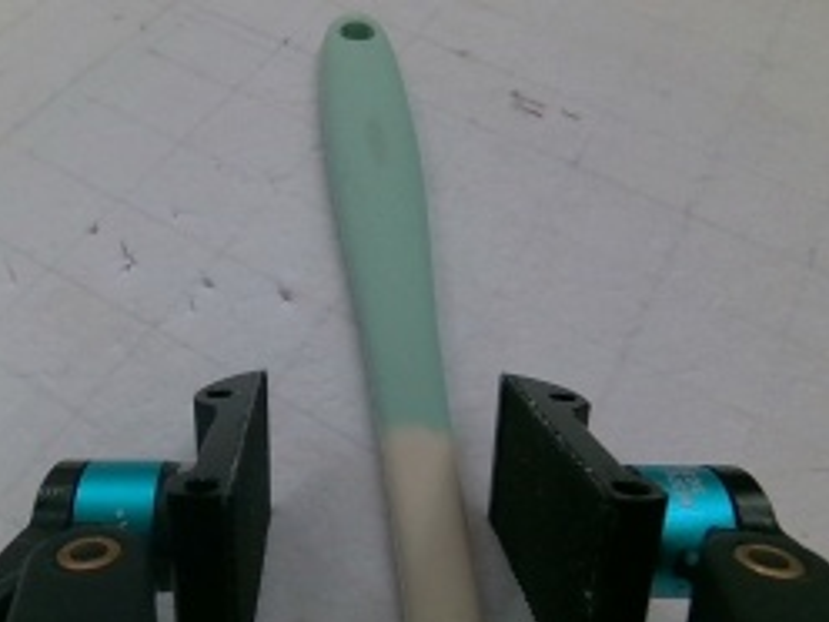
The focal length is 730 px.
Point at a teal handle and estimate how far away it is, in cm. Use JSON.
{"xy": [369, 142], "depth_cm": 14.3}
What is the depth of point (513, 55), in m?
0.17
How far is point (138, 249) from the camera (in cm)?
13.5
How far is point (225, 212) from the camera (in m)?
0.14
